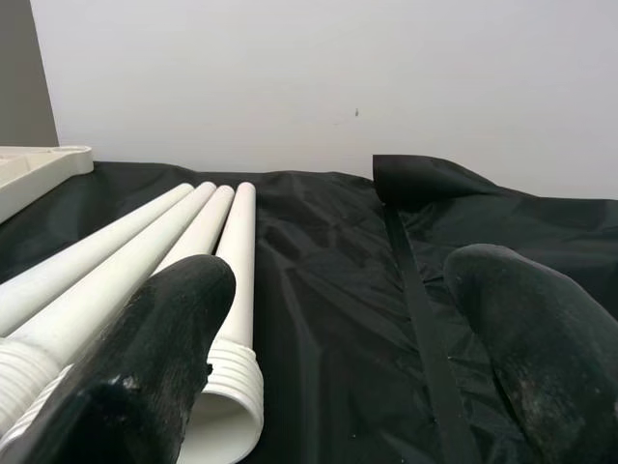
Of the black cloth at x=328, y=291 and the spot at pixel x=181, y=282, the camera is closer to the spot at pixel x=181, y=282.
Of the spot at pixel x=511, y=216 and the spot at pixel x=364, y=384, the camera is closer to the spot at pixel x=364, y=384.
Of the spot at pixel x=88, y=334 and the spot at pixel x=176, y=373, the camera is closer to the spot at pixel x=176, y=373.
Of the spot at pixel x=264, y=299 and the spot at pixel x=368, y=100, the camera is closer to the spot at pixel x=264, y=299.
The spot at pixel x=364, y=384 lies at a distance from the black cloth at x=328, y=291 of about ten centimetres.
